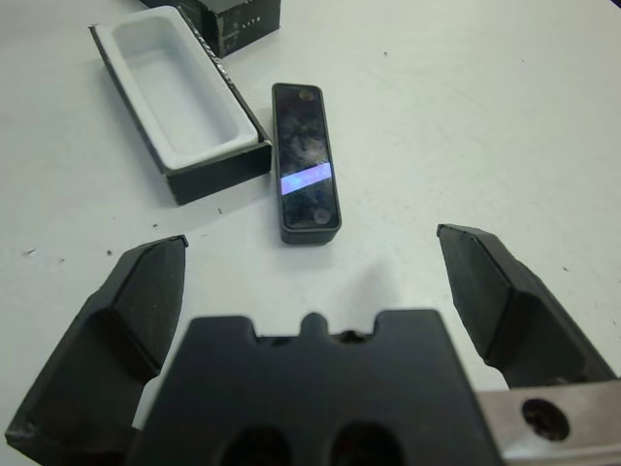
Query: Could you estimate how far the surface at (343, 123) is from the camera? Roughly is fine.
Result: approx. 17 centimeters
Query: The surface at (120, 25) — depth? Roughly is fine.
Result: approx. 14 centimeters
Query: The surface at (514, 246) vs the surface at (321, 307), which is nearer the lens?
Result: the surface at (321, 307)
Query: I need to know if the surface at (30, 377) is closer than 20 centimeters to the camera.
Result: yep
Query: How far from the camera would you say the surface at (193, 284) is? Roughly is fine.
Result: approx. 12 centimeters
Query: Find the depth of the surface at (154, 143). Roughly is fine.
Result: approx. 12 centimeters
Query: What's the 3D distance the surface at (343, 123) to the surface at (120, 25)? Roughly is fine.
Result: approx. 12 centimeters
